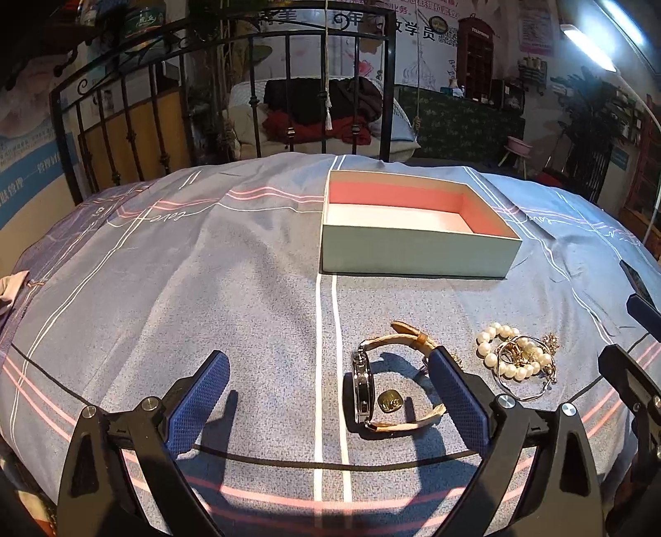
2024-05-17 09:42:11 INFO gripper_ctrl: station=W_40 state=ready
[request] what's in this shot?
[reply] A gripper is positioned over a blue striped cloth with a wristwatch, some pearl jewelry and an open box on it, with a black metal railing behind.
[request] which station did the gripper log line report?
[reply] The log line reports station W_40.
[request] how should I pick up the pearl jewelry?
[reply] Grip it gently and lift slowly so the strands don't snag or tangle.
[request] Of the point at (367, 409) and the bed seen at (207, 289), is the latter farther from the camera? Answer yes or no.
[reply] Yes.
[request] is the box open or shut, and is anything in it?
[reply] open and empty
